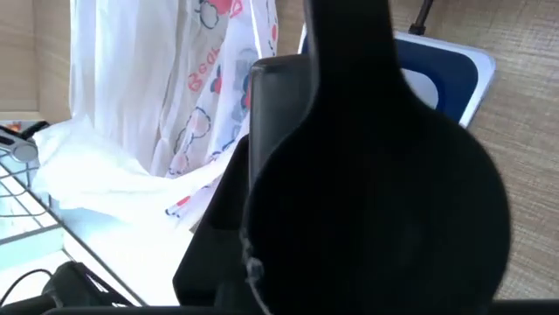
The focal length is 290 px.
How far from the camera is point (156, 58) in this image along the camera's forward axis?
28.0 centimetres

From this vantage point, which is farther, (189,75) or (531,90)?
(189,75)

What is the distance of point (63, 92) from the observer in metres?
0.417

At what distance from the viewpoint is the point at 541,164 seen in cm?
15.1

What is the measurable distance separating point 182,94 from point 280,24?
0.131 m

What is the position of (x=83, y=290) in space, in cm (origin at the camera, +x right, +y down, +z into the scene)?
(-30.8, 21.1, 44.6)

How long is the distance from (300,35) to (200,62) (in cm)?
11.1

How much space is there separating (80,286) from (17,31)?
43.0 centimetres

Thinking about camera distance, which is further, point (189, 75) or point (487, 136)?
point (189, 75)

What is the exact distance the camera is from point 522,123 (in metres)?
0.153

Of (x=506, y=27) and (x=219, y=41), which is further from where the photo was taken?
(x=219, y=41)

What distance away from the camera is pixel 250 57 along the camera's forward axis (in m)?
0.229

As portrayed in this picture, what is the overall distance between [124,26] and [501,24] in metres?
0.274

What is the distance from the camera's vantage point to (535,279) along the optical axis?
156 mm

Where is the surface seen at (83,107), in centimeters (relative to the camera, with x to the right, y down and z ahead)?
(-18.2, -4.5, 26.5)

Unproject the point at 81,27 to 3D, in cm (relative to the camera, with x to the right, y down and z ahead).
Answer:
(-16.1, -10.4, 23.1)

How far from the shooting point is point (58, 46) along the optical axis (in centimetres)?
40.8

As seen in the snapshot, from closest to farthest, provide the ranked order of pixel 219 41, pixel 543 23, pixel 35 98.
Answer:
pixel 543 23, pixel 219 41, pixel 35 98

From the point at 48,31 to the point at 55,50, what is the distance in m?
0.032

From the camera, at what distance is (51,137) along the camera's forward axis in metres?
0.256

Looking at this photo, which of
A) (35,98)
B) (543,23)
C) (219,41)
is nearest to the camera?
(543,23)

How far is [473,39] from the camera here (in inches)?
6.31

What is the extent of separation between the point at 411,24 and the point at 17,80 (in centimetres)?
62.7
